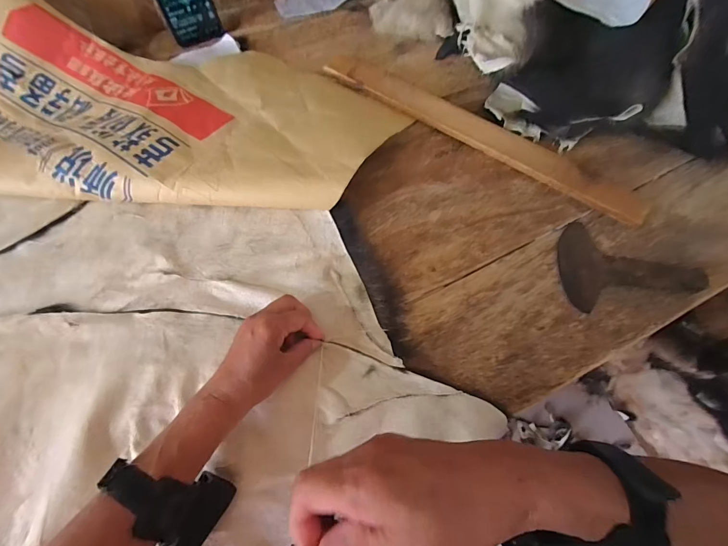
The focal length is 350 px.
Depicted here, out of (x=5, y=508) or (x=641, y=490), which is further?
(x=5, y=508)

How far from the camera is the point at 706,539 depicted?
217 millimetres

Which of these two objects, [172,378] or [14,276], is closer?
[172,378]

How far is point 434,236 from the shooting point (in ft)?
1.436

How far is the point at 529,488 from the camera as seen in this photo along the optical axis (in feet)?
0.619

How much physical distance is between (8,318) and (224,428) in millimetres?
291

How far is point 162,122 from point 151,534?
44.5 centimetres

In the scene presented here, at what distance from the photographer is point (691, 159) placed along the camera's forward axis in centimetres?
47.3

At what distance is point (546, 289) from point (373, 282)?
20.2 cm

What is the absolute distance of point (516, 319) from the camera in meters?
0.400

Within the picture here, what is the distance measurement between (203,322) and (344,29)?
0.521 m

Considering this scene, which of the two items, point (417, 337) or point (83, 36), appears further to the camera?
point (83, 36)

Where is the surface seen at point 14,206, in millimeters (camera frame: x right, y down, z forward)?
(-426, -81, 431)

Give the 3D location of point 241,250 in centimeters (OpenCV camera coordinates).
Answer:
(-14.6, -2.7, 42.1)

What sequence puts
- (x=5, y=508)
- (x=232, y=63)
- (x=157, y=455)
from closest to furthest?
1. (x=157, y=455)
2. (x=5, y=508)
3. (x=232, y=63)

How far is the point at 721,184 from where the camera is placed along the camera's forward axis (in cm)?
46.6

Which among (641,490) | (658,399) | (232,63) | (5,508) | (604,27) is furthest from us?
(658,399)

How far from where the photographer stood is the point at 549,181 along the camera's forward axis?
1.516ft

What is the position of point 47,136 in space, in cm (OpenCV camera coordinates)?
(-40.2, -17.4, 45.1)

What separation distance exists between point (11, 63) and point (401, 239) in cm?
59.3

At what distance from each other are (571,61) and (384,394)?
51.6 centimetres

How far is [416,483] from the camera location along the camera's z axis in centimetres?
17.8

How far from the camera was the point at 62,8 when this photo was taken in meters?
0.505
